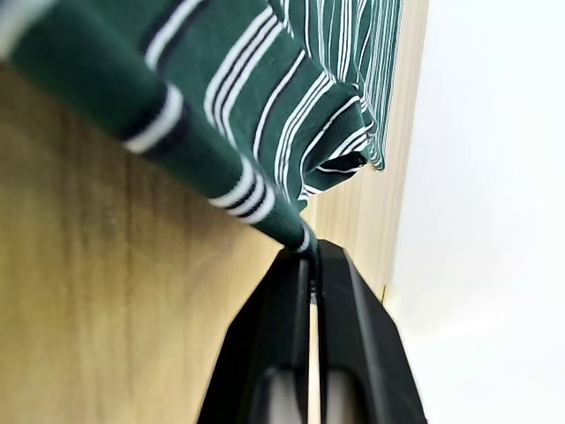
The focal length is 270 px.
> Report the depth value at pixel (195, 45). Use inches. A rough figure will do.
3 in.
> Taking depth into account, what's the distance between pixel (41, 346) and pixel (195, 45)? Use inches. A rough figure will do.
Straight line: 3 in.
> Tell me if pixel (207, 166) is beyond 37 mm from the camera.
yes
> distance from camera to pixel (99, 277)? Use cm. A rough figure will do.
I'd estimate 8 cm.
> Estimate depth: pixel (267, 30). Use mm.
Estimated at 95 mm.
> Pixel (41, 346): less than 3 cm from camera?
no
